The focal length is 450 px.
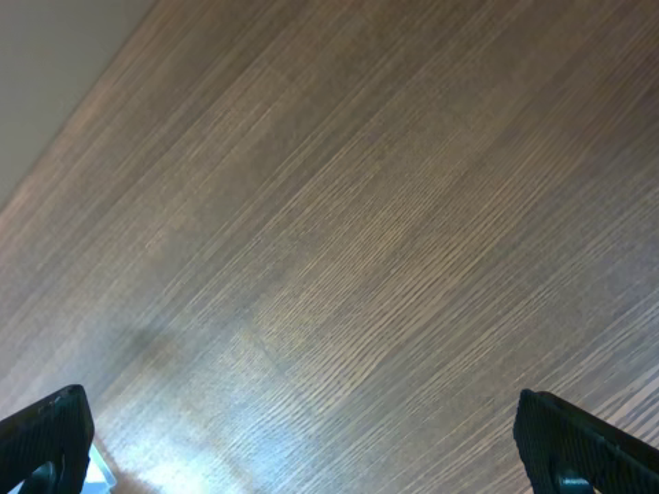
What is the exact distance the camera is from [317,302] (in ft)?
1.15

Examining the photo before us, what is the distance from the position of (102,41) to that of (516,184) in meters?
0.41

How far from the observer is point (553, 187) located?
31.2 cm

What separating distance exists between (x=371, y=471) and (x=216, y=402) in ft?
0.45

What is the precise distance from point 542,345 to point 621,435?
25.1 centimetres

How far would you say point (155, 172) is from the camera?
1.361ft

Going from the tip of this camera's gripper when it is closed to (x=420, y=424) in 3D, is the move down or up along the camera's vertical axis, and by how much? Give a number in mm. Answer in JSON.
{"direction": "down", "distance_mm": 92}

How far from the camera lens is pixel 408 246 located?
0.34 m

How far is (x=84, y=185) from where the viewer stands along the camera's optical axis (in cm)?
44.0

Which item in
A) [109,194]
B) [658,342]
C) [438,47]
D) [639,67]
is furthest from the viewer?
[109,194]

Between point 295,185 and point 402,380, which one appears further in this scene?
point 295,185

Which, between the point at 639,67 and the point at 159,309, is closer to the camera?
the point at 639,67

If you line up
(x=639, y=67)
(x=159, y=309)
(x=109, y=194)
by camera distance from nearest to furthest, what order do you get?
1. (x=639, y=67)
2. (x=159, y=309)
3. (x=109, y=194)

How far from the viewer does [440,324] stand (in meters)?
0.32

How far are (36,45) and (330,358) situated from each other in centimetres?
38.0

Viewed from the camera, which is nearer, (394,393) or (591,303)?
(591,303)

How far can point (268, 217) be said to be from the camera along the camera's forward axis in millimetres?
374

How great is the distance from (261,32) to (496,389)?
35.3 cm

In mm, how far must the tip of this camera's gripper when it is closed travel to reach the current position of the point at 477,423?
251

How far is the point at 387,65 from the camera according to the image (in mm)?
361

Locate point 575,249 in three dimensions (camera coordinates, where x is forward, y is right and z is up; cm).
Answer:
(30.3, 16.5, -0.1)

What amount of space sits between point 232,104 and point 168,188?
0.320ft

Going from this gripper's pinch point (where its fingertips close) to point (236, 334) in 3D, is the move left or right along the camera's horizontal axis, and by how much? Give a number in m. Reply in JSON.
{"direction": "left", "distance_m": 0.074}

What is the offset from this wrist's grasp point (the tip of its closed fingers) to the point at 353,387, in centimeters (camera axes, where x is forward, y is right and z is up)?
(24.0, 2.1, -7.1)

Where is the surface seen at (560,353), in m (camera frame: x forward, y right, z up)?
(0.298, 0.152, -0.070)

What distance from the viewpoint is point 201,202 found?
0.40 metres

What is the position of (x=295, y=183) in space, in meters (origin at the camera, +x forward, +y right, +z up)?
(0.371, -0.028, 0.053)
